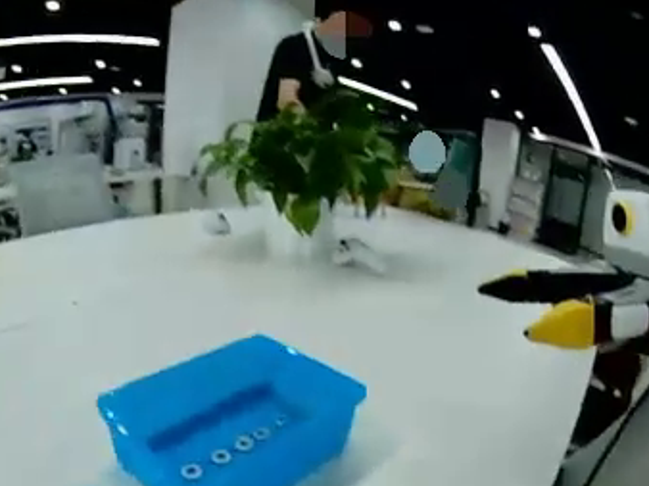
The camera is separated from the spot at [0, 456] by 0.21 meters.
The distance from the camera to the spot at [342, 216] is 1.44 meters.
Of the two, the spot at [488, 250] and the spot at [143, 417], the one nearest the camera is the spot at [143, 417].
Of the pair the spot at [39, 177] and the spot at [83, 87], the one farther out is the spot at [83, 87].
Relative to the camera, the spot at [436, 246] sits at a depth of 1.17 meters.
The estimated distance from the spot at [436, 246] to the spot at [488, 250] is 0.25 meters.
